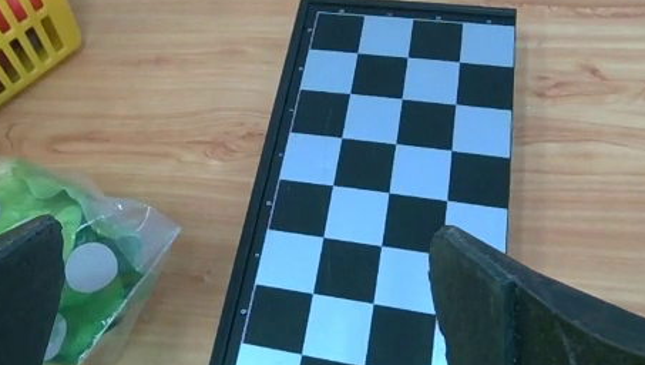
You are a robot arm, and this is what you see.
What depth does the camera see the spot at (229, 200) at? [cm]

43.6 centimeters

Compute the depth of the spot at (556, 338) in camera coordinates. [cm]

8.6 centimeters

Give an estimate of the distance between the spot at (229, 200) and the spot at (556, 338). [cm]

36.3 centimeters

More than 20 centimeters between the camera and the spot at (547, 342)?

No

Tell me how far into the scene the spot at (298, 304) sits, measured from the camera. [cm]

36.2 centimeters

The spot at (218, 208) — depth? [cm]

43.3 centimeters

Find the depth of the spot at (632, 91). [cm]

45.6 centimeters

